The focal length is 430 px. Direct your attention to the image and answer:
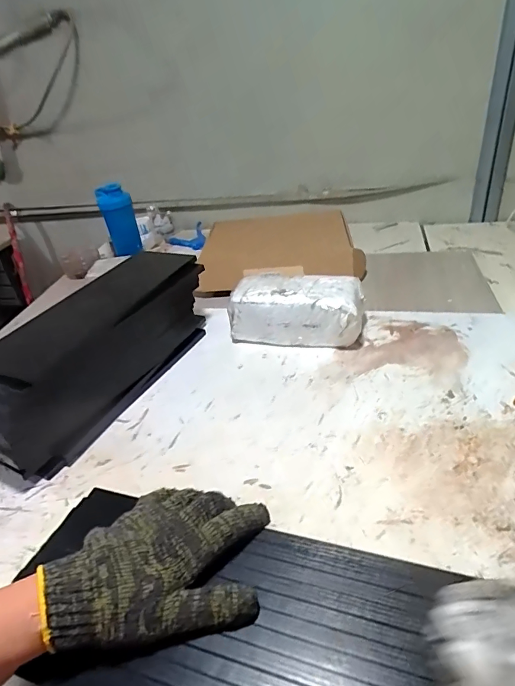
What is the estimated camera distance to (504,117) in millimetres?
1079

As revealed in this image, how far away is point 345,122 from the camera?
3.481 feet

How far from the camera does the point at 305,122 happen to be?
1039 mm

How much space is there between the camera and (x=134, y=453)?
0.639 m

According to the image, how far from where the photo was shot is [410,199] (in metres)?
1.272

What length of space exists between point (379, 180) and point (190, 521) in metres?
1.181

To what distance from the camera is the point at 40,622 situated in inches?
10.62

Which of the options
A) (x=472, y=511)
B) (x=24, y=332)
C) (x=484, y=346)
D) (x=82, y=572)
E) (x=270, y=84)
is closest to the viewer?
(x=82, y=572)

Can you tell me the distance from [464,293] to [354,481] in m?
0.549

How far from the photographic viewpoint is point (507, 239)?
1.215 m

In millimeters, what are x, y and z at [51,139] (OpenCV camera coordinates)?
(-764, -753, 1580)

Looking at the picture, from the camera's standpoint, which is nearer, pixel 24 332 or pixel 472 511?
pixel 472 511

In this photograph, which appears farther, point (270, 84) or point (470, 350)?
point (270, 84)

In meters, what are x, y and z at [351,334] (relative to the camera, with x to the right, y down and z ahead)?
(0.169, -0.015, 0.765)

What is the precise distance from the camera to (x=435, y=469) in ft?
1.826

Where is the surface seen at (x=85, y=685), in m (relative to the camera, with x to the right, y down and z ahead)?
(-0.112, 0.223, 0.277)

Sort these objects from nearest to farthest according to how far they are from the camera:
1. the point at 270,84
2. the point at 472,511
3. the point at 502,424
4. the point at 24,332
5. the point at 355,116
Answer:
the point at 472,511 < the point at 502,424 < the point at 24,332 < the point at 270,84 < the point at 355,116

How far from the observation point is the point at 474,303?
89.0cm

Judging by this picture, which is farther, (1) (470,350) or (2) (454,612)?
(1) (470,350)

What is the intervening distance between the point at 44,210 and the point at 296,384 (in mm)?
1460

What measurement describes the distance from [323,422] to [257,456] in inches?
4.59

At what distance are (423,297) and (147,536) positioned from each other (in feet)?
2.658

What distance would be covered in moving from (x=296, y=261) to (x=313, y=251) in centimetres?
4.5
